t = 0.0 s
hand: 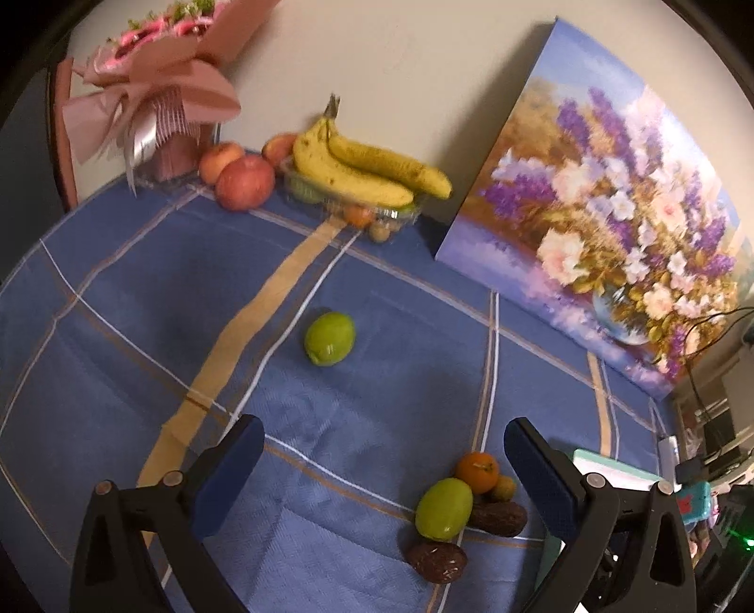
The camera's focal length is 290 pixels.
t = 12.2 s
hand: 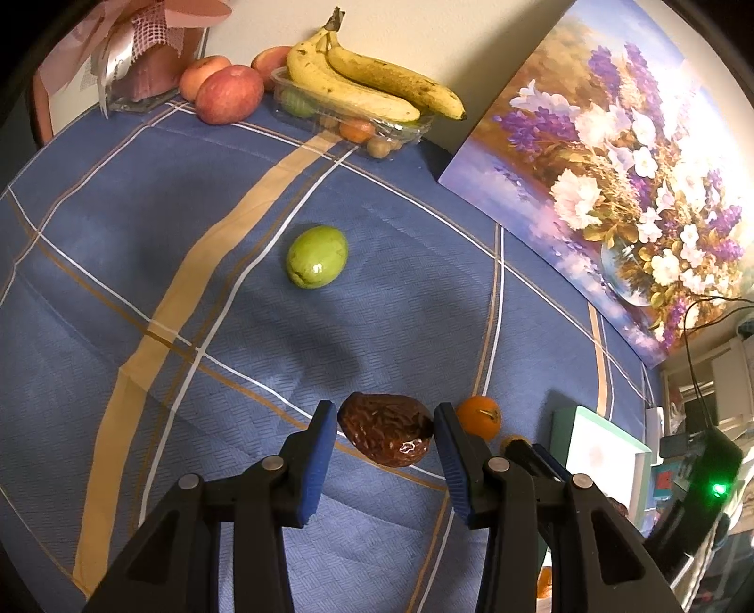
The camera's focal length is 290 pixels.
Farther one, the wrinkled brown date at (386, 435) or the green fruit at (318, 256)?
The green fruit.
